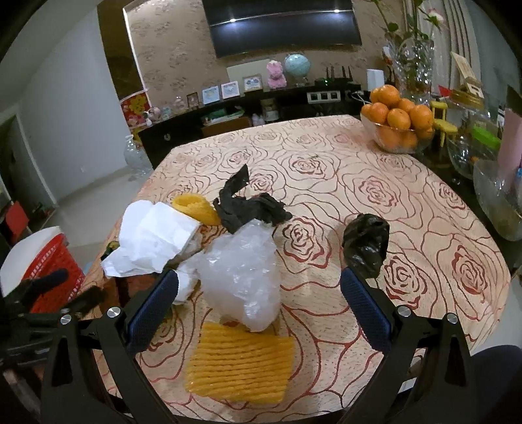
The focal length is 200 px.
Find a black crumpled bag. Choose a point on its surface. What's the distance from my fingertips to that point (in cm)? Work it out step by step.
Where the fingertips would meet: pixel (260, 270), depth ~ 12.9 cm
Black crumpled bag: pixel (250, 209), depth ~ 21.9 cm
Ahead = object depth - fingertip depth = 21.9 - 12.9 = 9.0 cm
Right of the fingertips ~ -1.0 cm
Down from the fingertips ~ -4.3 cm
Straight-line distance = sqrt(ahead**2 + right**2 + down**2) = sqrt(9.0**2 + (-1.0)**2 + (-4.3)**2) = 10.0 cm
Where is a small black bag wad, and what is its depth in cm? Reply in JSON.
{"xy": [365, 248], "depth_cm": 15.6}
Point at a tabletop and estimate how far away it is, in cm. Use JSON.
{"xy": [375, 169], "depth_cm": 30.9}
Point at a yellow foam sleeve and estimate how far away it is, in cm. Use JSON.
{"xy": [195, 207], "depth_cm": 21.4}
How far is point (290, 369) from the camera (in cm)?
11.0
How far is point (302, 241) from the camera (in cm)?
22.7
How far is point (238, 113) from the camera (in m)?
1.32
